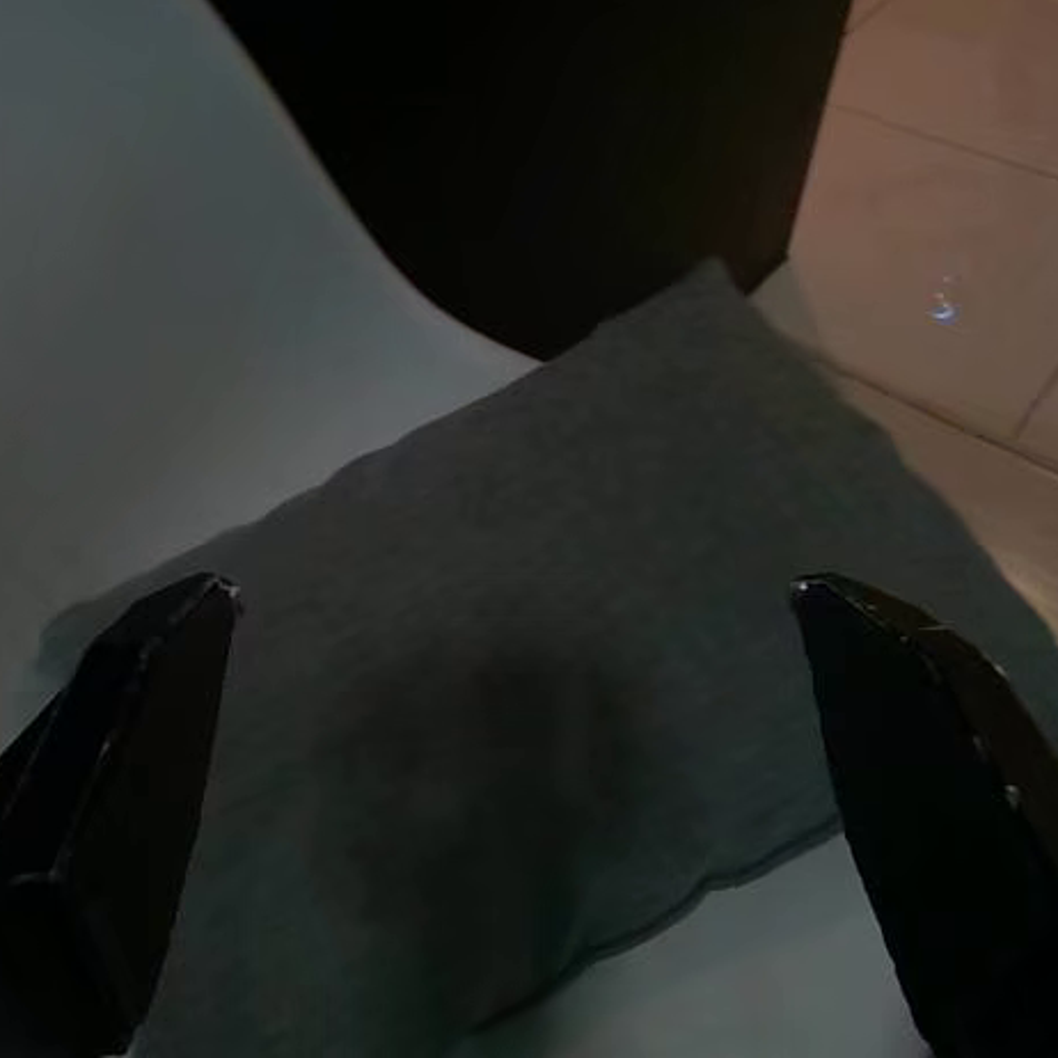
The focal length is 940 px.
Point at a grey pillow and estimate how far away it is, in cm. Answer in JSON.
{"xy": [520, 724], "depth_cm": 35.8}
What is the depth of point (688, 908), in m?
0.357
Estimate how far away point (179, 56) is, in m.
0.398
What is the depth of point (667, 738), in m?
0.355
